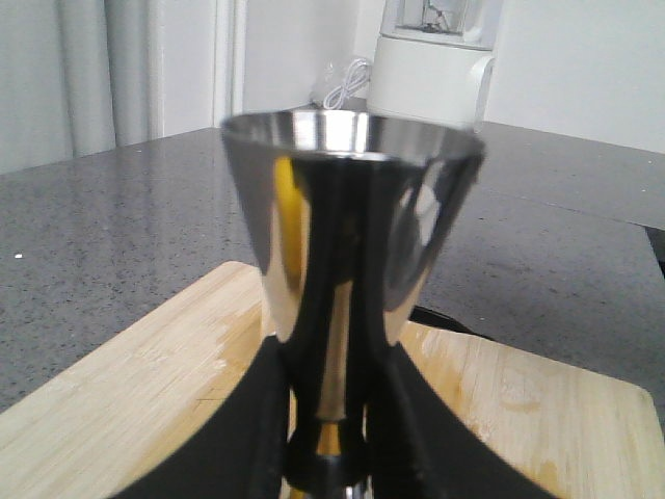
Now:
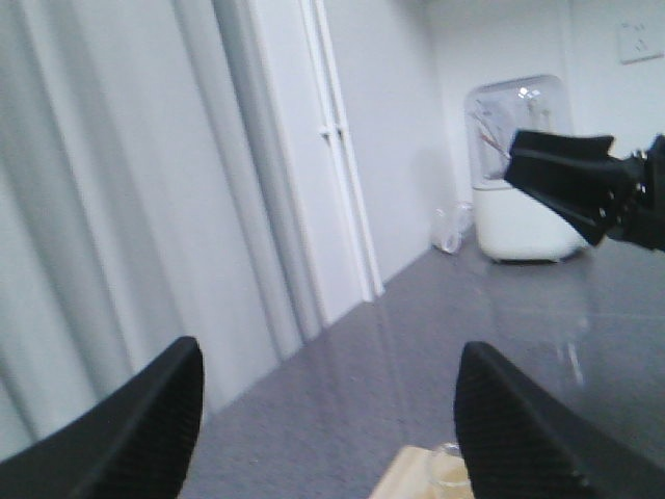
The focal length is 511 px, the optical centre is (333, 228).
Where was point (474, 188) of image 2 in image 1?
[382, 35]
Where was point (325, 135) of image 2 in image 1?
out of view
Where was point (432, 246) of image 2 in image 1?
[311, 103]
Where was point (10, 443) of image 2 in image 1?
out of view
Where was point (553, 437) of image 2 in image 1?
on the gripper
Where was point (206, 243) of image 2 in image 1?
out of view
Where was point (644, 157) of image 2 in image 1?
moved
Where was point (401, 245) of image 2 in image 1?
[276, 83]
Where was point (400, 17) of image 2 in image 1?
out of view
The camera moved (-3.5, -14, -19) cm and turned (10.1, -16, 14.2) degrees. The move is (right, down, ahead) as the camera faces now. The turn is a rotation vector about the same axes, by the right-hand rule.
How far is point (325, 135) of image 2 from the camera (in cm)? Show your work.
In image 1: out of view, so can't triangulate
Depth by eye ≈ 98.3 cm
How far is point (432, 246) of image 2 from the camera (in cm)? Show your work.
In image 1: (311, 103)
Lens distortion: small
Without the rotation = (311, 103) rotated by (-10.1, 16, -14.2) degrees = (434, 185)
Parallax in y = 185 − 246 = -61 px
Pixels from centre = 185 − 228 = -43 px
Depth = (focal length × move down − pixels from centre × move ahead) / parallax = (511 × (-14) − (-43) × (-19)) / (-61) = (-7154 − 817) / (-61) = -7971 / (-61) = 130.7 cm
